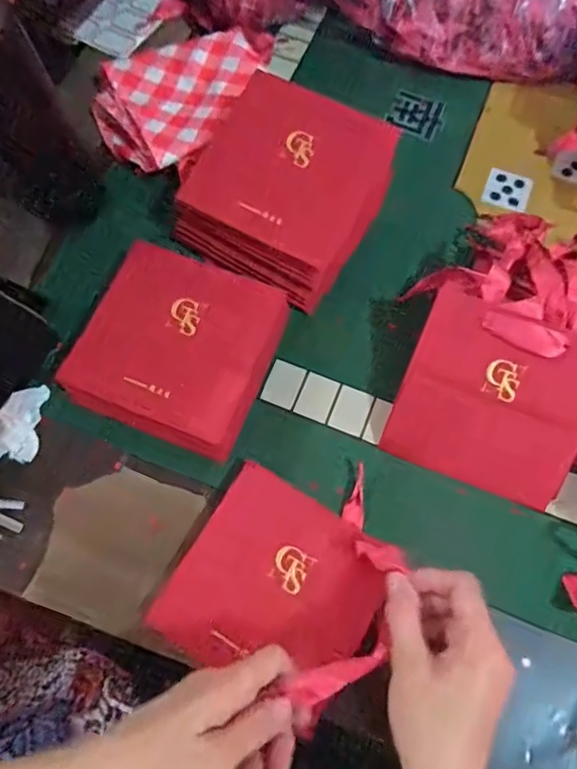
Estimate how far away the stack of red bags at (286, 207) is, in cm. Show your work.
Endpoints: (335, 101), (238, 273)
Actual size ≈ 17.3 cm
Size in pixels = √((335 - 238)² + (273 - 101)²) = 197 px
Focal length ≈ 530 px
Depth = focal length · actual size / size in pixels = 530 · 17.3 / 197 = 46.5 cm
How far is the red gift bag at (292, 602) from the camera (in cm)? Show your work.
Endpoints: (360, 462), (228, 663)
Actual size ≈ 17.7 cm
Size in pixels = √((360 - 228)² + (663 - 462)²) = 240 px
Depth = focal length · actual size / size in pixels = 530 · 17.7 / 240 = 39.1 cm
